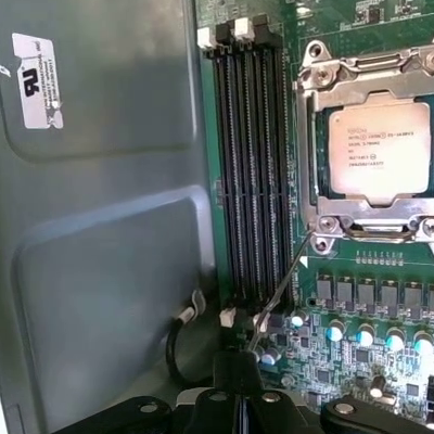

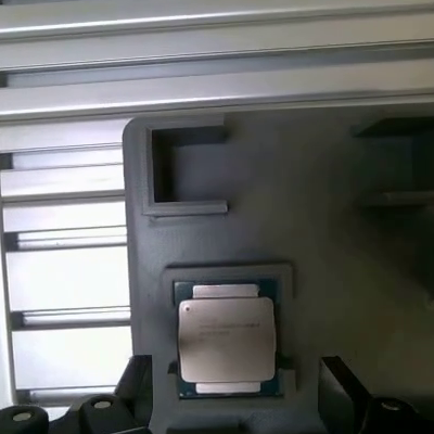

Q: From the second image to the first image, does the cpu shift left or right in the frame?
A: Right
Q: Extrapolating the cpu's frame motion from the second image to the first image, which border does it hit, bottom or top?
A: Top
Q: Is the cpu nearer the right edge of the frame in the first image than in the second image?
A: Yes
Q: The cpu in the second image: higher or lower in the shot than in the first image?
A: Lower
